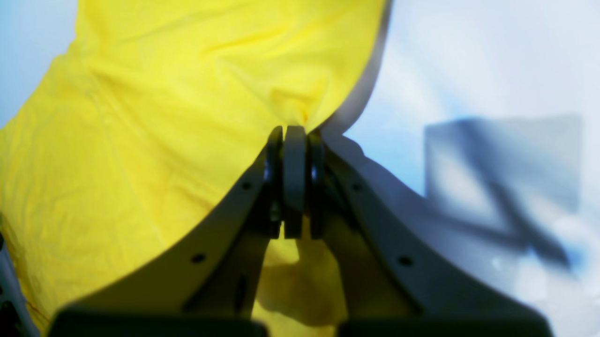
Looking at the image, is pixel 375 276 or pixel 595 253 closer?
pixel 375 276

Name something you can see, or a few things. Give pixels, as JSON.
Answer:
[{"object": "shirt", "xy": [164, 116]}]

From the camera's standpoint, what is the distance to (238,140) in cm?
13.6

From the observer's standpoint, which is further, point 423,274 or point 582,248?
point 582,248

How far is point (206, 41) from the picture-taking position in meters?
0.14

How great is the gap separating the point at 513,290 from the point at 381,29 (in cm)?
11.3

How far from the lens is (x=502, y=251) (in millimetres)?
97

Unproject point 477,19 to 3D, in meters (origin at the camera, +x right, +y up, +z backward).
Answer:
(0.060, 0.051, -0.086)

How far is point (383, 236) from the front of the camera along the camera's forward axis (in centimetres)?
6.4

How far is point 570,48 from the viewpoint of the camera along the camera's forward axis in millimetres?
76

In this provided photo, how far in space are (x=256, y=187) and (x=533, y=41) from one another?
100 mm

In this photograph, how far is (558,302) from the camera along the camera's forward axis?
9.2cm

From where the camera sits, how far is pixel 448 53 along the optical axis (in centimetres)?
9.2

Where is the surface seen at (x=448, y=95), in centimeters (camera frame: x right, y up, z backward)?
(5.4, 2.7, -9.4)

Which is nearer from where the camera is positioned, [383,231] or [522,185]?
[383,231]

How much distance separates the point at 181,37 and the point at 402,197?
14.5 centimetres

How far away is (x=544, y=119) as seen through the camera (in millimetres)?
83
